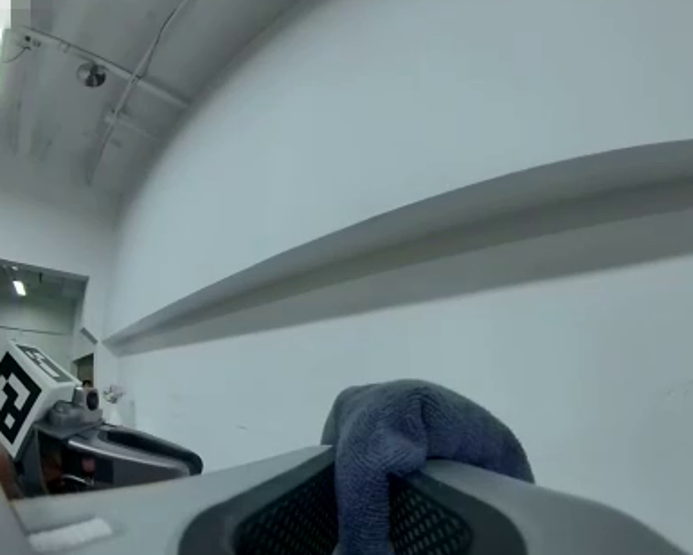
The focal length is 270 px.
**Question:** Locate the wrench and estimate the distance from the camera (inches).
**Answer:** wrench not found

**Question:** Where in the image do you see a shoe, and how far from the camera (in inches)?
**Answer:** not in view

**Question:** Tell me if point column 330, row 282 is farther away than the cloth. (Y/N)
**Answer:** Y

